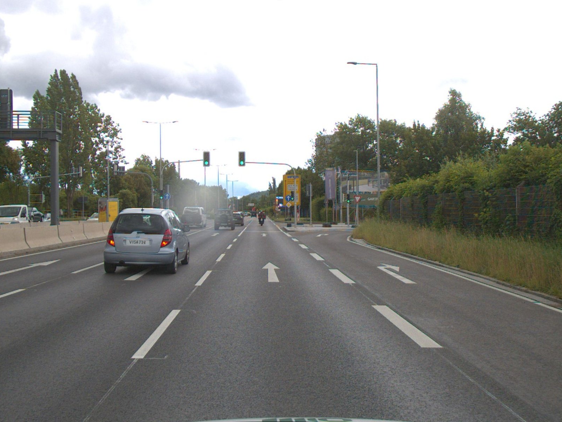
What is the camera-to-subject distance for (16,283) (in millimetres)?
11918

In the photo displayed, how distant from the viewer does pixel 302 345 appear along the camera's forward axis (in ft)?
21.7

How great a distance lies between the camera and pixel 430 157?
74.2m

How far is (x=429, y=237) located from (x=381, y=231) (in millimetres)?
8118

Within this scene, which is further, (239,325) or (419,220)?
(419,220)

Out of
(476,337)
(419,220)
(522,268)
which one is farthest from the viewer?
(419,220)

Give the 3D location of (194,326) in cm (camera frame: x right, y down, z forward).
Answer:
(-117, 149, 766)

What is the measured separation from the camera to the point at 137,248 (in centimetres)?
1314

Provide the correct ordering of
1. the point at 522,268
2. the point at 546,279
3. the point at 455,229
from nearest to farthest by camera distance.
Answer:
the point at 546,279 < the point at 522,268 < the point at 455,229

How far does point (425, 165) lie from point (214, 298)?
2616 inches

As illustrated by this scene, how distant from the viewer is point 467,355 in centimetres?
626

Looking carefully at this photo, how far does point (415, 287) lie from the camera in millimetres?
12022

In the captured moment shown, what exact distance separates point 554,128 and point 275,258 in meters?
70.3

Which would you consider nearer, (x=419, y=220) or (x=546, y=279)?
(x=546, y=279)

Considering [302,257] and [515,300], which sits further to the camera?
[302,257]

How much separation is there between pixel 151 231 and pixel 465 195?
46.3 ft

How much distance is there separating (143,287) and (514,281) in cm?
849

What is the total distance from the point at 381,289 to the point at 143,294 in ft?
15.5

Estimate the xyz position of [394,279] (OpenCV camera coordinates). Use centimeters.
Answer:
(268, 155, 1343)

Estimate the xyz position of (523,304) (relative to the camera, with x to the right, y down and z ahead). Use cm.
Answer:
(422, 156, 992)

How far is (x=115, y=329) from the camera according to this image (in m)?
7.46

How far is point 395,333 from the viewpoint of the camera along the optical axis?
7397 millimetres

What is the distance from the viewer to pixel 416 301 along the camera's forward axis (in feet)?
32.9
